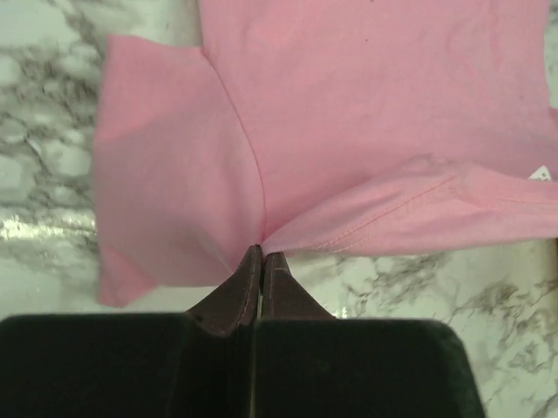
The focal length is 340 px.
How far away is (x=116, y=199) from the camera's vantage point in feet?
0.734

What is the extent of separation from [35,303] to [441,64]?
0.423 metres

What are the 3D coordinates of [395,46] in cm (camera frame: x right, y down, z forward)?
(11.4, -16.7, 34.0)

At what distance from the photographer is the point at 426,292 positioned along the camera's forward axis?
1.245ft

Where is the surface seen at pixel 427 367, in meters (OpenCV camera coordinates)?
(0.013, 0.014, 0.030)

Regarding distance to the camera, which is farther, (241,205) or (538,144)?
(538,144)

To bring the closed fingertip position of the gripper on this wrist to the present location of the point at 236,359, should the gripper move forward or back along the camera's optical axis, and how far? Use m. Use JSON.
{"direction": "back", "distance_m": 0.097}

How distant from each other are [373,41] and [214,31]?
6.15 inches

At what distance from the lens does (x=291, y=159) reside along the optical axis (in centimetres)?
27.7

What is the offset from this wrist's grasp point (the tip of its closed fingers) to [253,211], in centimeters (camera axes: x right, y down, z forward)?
(-1.3, -2.0, 8.7)

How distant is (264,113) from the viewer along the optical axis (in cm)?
27.7

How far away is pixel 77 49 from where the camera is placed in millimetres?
243

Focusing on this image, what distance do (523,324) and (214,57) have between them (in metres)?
0.505

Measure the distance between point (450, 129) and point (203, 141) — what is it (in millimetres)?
261

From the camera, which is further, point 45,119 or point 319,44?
point 319,44

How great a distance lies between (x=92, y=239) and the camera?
238mm

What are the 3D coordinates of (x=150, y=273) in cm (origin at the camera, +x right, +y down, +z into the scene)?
(-9.1, 4.2, 23.7)

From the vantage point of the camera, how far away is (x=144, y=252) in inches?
9.03

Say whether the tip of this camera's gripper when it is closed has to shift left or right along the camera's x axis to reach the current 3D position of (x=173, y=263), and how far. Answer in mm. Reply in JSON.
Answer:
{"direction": "left", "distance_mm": 66}

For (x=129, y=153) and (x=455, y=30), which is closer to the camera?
(x=129, y=153)

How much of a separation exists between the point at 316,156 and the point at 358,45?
125 mm

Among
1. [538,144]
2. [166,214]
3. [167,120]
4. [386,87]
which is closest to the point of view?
[166,214]

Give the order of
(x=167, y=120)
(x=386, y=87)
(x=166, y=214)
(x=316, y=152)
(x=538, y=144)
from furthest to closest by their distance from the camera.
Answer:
(x=538, y=144) → (x=386, y=87) → (x=316, y=152) → (x=167, y=120) → (x=166, y=214)

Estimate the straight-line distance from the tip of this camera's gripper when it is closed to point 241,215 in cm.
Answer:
8.6

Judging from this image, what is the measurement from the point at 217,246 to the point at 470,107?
1.063 ft

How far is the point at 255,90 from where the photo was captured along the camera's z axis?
0.277 meters

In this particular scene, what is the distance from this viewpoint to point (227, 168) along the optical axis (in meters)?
0.237
